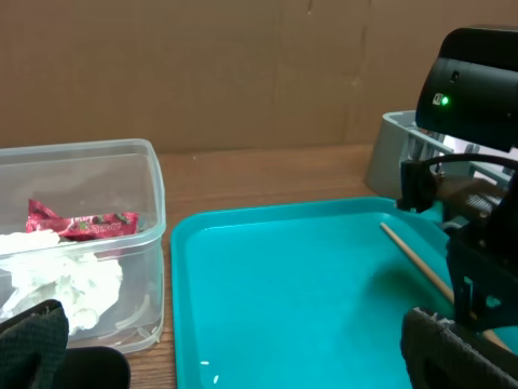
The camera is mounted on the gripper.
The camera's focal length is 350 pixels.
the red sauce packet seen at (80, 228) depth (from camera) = 34.2 cm
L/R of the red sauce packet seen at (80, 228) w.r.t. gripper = left
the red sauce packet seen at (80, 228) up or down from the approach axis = down
